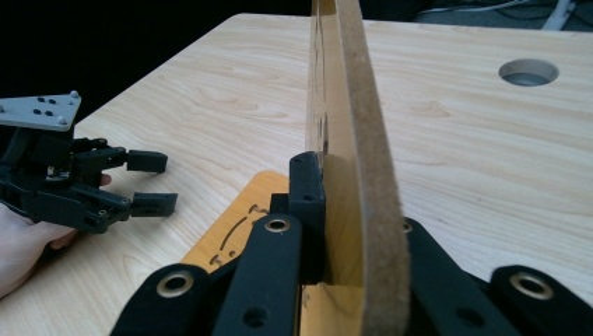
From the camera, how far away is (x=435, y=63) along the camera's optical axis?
35.7 centimetres

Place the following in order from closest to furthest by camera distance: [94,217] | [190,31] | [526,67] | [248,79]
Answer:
[94,217], [526,67], [248,79], [190,31]

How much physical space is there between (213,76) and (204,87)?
28 millimetres

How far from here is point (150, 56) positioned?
799 millimetres

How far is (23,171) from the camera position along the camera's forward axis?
24.3 centimetres

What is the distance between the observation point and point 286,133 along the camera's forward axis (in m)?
0.34

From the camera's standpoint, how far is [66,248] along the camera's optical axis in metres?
0.31

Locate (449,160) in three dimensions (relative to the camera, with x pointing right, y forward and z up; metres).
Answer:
(0.132, 0.260, 0.006)

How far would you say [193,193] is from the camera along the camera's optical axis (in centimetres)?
31.4

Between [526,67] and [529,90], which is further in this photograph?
[526,67]

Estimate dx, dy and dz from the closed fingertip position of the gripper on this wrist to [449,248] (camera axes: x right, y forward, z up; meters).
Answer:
(0.098, 0.099, -0.050)

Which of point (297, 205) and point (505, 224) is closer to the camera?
point (297, 205)

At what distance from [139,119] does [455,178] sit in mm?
422

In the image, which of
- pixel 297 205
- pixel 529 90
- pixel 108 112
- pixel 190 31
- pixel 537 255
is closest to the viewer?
pixel 297 205

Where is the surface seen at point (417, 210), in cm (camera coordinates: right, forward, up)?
(9.5, 23.7, -3.4)

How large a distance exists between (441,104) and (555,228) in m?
0.15

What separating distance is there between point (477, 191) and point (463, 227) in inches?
1.41

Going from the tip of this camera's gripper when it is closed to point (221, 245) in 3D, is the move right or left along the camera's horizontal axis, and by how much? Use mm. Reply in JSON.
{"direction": "left", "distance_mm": 71}

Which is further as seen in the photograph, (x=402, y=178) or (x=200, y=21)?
(x=200, y=21)

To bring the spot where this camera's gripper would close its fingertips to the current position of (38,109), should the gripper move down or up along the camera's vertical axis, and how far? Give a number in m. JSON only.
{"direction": "up", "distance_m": 0.051}

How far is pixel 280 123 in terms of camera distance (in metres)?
0.36

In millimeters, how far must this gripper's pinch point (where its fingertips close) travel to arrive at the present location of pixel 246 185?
189

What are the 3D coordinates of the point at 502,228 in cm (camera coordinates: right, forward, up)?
(14.5, 21.1, -4.3)

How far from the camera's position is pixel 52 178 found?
24.7cm

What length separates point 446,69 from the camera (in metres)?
0.34

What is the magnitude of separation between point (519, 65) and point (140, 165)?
1.408 feet

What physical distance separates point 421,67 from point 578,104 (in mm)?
149
